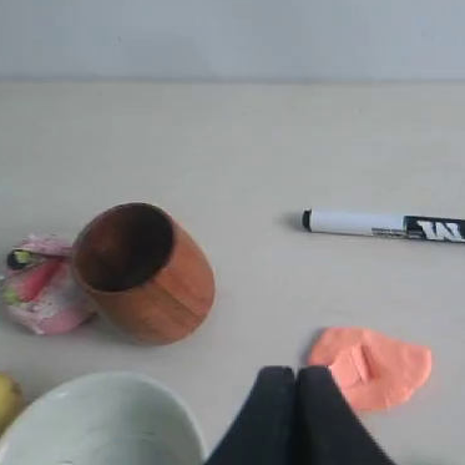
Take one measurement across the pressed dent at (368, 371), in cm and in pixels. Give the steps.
Physical size ≈ 7.1 cm
Endpoints: (308, 353), (419, 387)
Size in the image = √((419 − 308)² + (387 − 353)²) = 116 px
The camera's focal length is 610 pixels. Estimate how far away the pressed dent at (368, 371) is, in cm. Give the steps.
Depth = focal length × physical size ÷ size in the image = 610 × 7.1 ÷ 116 = 37.3 cm
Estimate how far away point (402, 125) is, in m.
0.469
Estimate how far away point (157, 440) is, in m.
0.359
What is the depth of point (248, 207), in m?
0.459
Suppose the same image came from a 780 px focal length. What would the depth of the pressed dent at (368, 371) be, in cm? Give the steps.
Depth = focal length × physical size ÷ size in the image = 780 × 7.1 ÷ 116 = 47.7 cm
